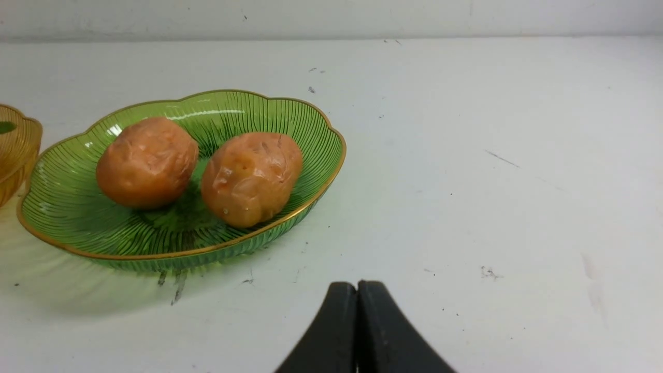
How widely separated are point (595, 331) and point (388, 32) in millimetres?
568

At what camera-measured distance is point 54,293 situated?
317 millimetres

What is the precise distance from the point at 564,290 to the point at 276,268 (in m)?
0.192

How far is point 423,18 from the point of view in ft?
2.345

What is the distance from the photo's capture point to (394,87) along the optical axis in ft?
1.904

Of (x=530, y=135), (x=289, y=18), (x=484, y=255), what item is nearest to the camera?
(x=484, y=255)

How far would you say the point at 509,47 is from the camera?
2.234 ft

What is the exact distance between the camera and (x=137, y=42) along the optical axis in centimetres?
74.6

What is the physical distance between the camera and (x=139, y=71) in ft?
2.127

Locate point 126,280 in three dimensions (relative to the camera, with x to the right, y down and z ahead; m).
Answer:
(-0.148, 0.059, 0.325)

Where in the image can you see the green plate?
(311, 130)

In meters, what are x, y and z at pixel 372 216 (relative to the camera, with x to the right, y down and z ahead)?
(0.024, 0.017, 0.373)

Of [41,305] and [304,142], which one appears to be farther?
[304,142]

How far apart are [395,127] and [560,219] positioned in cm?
19.5

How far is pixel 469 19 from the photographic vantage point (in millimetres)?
712

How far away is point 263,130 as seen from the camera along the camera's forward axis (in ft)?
1.538

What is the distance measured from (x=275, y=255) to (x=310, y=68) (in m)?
0.368

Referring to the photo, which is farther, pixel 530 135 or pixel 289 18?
pixel 289 18
